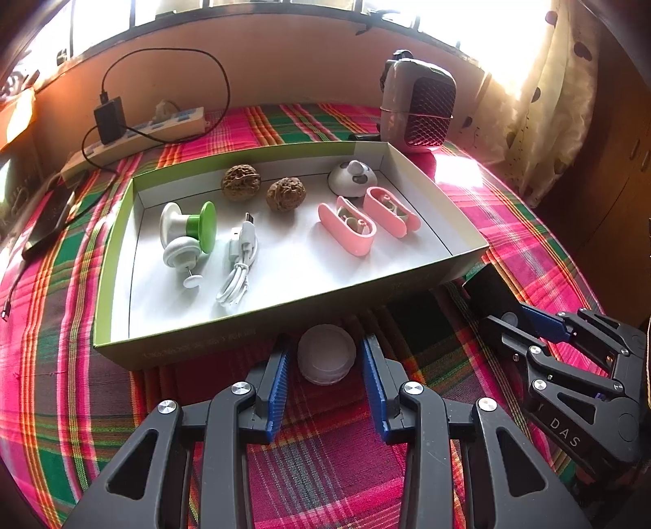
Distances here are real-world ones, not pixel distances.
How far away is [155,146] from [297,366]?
0.35 metres

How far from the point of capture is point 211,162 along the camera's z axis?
0.563 feet

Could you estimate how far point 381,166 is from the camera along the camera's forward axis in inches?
9.39

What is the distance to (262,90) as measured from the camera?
0.36 meters

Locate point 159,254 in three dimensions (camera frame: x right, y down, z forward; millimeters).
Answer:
(-116, -16, 148)

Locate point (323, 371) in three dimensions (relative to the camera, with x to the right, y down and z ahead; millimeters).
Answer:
(-1, 43, 109)

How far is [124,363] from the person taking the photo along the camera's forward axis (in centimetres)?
9.1

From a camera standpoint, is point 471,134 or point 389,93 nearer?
point 389,93

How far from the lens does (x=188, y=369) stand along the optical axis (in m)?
0.11

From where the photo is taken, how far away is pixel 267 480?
0.277 ft

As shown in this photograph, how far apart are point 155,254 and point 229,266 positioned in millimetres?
60

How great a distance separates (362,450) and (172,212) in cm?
17.4

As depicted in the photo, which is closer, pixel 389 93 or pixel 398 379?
pixel 398 379

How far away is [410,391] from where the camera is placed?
0.251 feet

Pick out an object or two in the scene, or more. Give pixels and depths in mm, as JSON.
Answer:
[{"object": "white round lid-like container", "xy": [326, 358], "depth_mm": 111}]

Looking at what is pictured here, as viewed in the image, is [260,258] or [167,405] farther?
[260,258]

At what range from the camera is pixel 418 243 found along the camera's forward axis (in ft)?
0.61

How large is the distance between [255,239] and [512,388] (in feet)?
0.66
